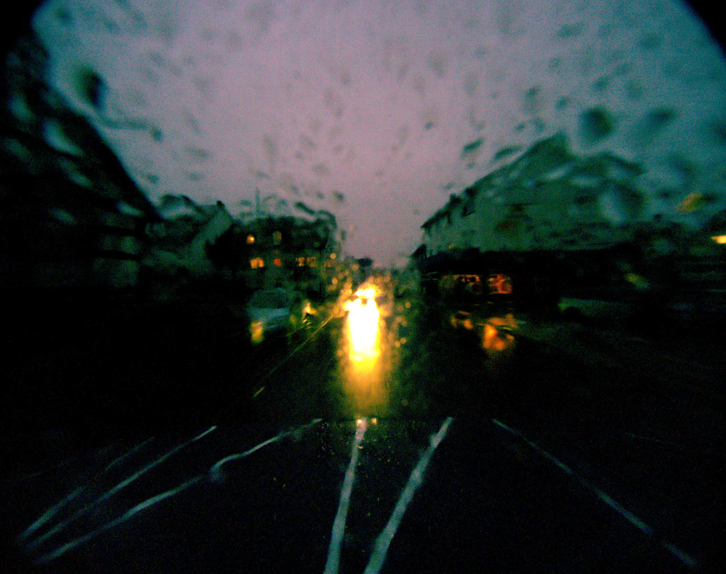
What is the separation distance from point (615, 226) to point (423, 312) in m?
16.7

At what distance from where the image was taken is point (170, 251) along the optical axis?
3167 cm

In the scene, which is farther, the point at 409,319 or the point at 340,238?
the point at 340,238

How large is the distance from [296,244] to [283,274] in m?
4.26

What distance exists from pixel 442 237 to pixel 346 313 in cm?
1871

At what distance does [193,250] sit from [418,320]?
31.2 m

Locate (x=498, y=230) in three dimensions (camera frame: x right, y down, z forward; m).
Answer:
(10.73, -4.73, 20.34)

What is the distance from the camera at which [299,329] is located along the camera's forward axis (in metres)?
7.71

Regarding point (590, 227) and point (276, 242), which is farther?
point (276, 242)

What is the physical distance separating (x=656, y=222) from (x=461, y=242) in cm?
4142

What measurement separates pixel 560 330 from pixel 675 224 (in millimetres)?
57722

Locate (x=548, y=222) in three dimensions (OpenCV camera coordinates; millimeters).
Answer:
(14279, -5204, 19779)

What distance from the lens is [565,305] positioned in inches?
426

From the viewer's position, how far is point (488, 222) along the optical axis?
20.5 meters

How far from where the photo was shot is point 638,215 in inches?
729

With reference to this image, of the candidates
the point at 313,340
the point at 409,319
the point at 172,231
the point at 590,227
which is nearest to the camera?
the point at 313,340

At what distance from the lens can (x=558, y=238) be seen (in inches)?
775

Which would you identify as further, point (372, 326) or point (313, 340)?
point (372, 326)

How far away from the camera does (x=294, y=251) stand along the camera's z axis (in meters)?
32.8

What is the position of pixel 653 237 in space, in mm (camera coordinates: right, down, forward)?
(44358, -7971, 39097)

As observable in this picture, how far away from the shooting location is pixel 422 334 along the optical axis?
844 centimetres

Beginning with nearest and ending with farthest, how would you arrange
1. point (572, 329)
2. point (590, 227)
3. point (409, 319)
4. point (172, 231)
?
point (572, 329)
point (409, 319)
point (590, 227)
point (172, 231)

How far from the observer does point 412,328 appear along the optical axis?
31.4ft
